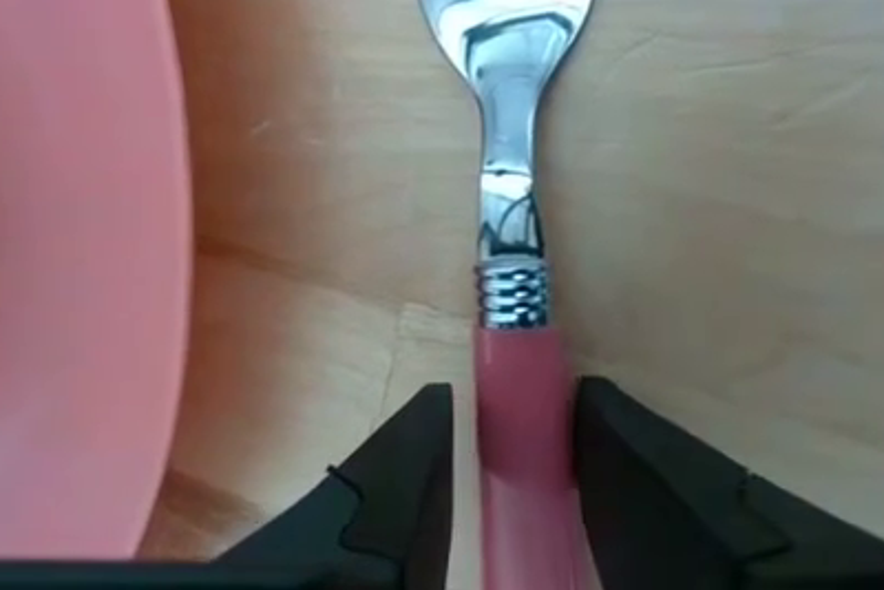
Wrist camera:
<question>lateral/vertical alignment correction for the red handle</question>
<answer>0.002 m right; 0.010 m down</answer>
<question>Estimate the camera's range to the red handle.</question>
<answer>0.096 m</answer>
